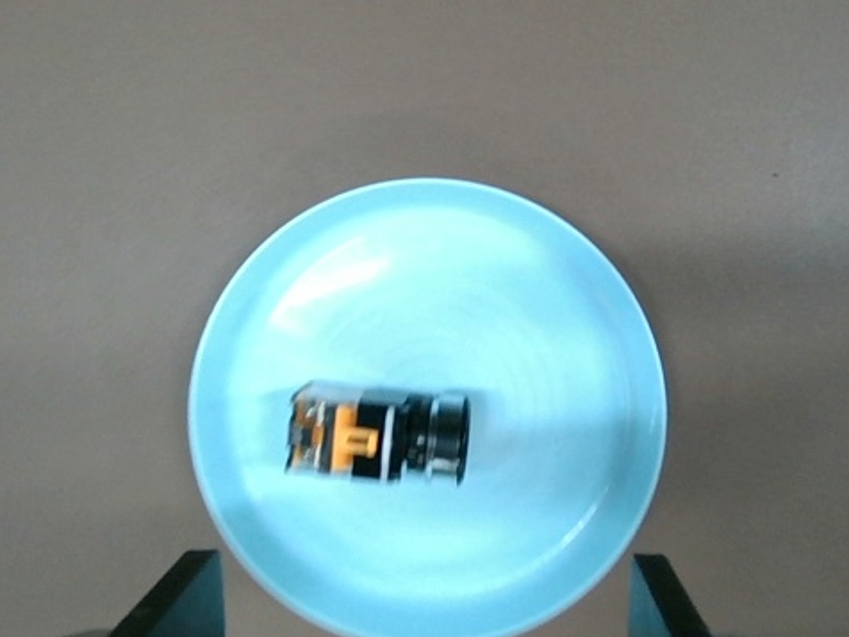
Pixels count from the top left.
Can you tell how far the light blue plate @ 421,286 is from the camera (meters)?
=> 0.277 meters
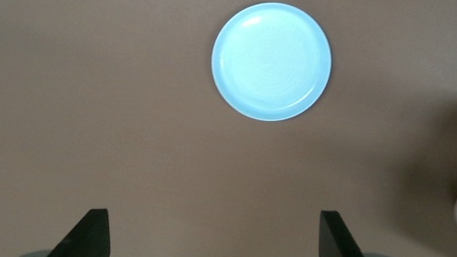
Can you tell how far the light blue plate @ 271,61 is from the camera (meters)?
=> 0.574 meters
